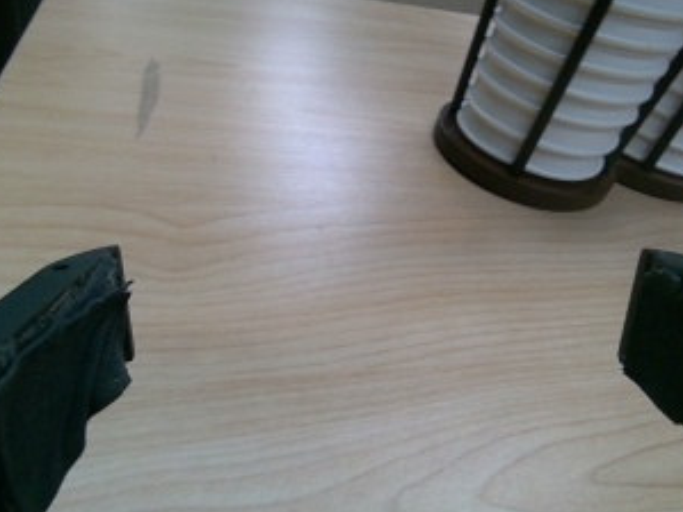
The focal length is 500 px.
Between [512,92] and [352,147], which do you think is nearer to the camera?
[512,92]

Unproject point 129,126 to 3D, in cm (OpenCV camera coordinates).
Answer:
(-10.6, -6.4, 24.3)

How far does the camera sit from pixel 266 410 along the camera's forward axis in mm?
149

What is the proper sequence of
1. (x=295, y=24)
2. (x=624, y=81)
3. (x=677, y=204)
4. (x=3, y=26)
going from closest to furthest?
(x=624, y=81) < (x=677, y=204) < (x=295, y=24) < (x=3, y=26)

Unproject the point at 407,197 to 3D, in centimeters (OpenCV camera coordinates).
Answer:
(3.3, -2.9, 24.8)

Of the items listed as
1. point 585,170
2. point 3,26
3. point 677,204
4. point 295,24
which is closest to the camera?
point 585,170

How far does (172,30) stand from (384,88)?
15.4 centimetres

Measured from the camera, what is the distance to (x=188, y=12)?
37.2cm

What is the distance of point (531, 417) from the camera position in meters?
0.168

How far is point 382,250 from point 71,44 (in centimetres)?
23.6

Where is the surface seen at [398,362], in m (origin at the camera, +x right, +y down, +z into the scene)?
(0.019, 0.037, 0.172)

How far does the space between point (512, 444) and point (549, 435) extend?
0.048 ft

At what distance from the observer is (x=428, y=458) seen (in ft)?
0.488

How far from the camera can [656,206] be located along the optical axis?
0.298m

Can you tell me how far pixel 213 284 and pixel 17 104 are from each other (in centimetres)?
15.4

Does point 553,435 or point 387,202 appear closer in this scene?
point 553,435

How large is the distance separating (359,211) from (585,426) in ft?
0.407

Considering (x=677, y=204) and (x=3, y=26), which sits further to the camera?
(x=3, y=26)

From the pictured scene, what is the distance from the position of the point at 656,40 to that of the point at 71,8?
35.3cm

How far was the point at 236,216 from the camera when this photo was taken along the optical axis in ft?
0.689

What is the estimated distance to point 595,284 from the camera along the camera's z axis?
0.229 metres

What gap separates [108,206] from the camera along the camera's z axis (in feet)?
0.650

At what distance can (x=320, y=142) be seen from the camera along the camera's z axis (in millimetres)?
270
